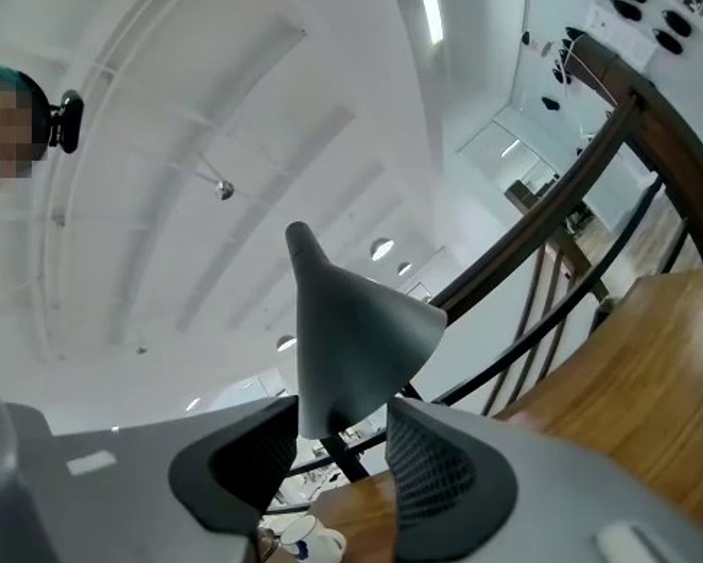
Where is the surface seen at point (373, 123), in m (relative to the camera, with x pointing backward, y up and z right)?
(-2.896, 2.358, 0.356)

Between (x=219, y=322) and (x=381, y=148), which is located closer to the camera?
(x=381, y=148)

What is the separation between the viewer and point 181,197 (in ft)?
7.612

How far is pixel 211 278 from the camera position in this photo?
3.843 meters

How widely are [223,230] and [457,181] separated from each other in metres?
3.792

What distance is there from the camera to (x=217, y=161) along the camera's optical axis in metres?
2.361

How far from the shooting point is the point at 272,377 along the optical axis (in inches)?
261.68

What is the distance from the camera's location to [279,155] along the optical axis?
2939mm

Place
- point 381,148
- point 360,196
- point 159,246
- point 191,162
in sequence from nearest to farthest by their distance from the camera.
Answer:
1. point 191,162
2. point 159,246
3. point 381,148
4. point 360,196

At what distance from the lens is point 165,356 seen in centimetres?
385.4

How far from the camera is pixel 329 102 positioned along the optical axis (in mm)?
2687

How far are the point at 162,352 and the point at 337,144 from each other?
5635mm

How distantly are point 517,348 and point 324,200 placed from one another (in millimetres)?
4326

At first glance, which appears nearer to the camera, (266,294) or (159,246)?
(159,246)

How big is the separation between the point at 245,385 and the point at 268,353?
162.8 centimetres

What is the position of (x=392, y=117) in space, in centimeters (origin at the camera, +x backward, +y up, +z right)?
(-233.3, 200.0, 52.1)

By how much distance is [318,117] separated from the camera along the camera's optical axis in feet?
9.253
